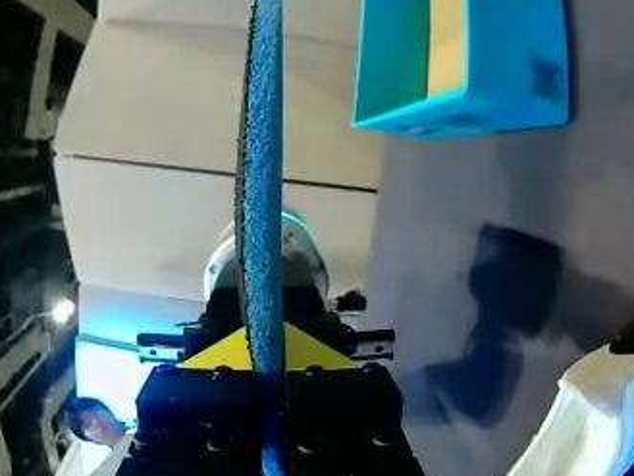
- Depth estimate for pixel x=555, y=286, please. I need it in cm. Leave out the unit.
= 37.7
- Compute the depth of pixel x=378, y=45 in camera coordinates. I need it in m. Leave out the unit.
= 0.657
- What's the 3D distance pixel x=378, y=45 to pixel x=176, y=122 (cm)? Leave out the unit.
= 115.9
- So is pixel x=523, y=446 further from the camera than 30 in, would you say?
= no
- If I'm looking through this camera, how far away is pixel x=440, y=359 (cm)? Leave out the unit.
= 59.6
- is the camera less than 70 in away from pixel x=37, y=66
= no
